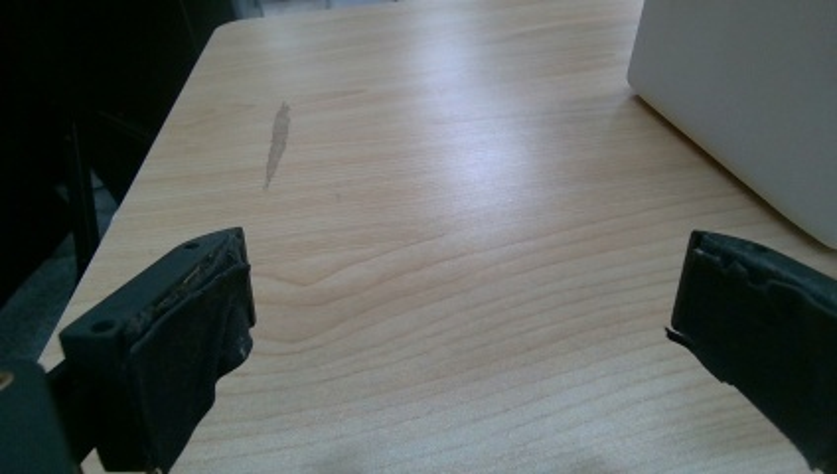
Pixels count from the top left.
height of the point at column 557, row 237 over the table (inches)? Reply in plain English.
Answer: The point at column 557, row 237 is 0 inches above the table.
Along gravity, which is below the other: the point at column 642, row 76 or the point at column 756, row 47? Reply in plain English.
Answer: Of the point at column 642, row 76 and the point at column 756, row 47, the point at column 642, row 76 is lower.
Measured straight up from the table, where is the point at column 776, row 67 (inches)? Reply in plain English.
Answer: Relative to the table, the height of the point at column 776, row 67 is 2 inches.
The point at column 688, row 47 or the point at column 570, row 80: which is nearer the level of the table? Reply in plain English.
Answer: Of the point at column 688, row 47 and the point at column 570, row 80, the point at column 570, row 80 is lower.
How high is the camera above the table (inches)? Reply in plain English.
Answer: The camera is 5 inches above the table.
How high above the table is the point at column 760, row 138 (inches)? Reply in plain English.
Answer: Measured up from the table, the point at column 760, row 138 is at 1 inch.
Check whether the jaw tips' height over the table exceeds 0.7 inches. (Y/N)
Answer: Y
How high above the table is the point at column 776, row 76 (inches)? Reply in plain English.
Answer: The point at column 776, row 76 is 2 inches above the table.
